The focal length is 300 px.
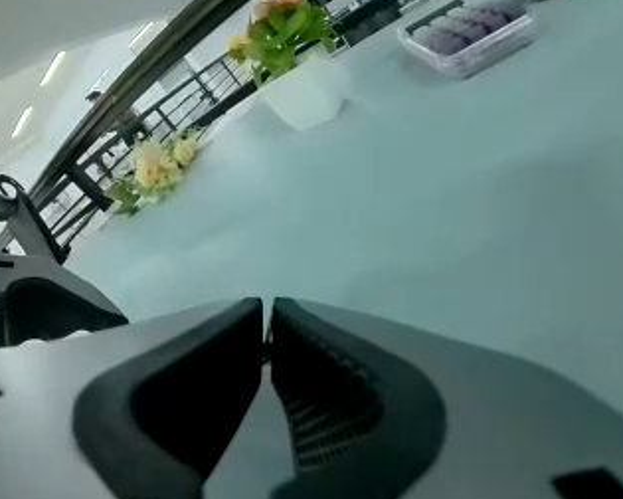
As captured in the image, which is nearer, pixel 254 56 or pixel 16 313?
pixel 16 313

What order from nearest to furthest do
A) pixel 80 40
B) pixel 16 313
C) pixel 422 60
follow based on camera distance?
pixel 16 313, pixel 422 60, pixel 80 40

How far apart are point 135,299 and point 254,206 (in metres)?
0.151

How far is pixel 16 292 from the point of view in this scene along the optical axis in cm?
16.5

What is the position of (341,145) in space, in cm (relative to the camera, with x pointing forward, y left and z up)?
(24.3, -2.7, 8.6)

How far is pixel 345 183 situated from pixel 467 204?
0.089 meters

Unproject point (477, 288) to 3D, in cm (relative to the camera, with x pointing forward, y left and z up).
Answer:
(11.5, -6.5, -1.8)

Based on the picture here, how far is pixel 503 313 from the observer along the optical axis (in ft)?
0.341

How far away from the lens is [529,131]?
0.448 ft

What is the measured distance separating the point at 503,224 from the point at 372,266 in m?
0.063

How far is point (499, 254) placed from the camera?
11.7 centimetres

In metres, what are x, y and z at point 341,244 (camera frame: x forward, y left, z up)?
(0.174, -0.017, 0.003)

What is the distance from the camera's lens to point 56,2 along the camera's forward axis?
1631mm

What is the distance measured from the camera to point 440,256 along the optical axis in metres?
0.134

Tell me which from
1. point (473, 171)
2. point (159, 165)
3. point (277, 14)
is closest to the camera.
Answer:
point (473, 171)

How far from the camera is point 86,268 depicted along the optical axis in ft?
1.498

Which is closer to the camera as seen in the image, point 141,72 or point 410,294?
point 410,294

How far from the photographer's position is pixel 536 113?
0.139m

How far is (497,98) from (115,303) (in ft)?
1.269

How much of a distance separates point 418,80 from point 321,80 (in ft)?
0.301

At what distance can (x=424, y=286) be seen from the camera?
130 mm

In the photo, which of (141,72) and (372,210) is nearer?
(372,210)

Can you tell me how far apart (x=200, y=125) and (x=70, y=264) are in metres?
0.479
